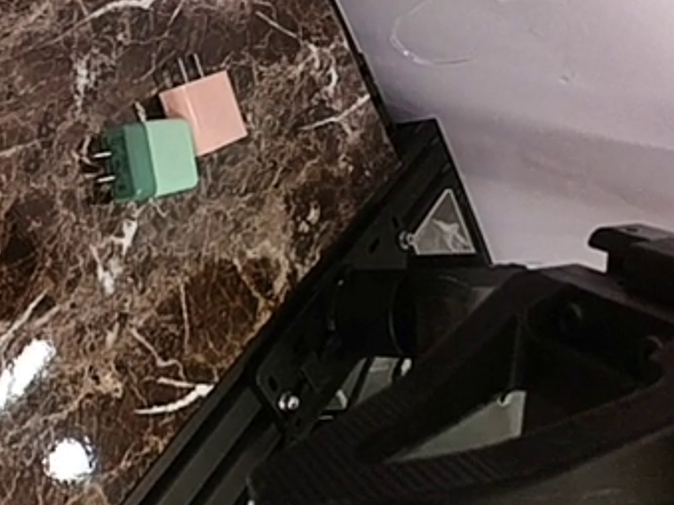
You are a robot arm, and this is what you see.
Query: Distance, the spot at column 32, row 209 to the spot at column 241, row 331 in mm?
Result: 161 mm
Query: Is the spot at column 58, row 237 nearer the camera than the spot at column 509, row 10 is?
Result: yes
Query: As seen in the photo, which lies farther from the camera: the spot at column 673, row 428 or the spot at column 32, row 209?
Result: the spot at column 32, row 209
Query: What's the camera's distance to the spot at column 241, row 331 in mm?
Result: 431 mm
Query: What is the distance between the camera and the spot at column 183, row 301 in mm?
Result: 395 mm
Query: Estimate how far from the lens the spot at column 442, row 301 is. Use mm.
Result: 395 mm
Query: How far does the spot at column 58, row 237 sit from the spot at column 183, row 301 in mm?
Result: 90 mm
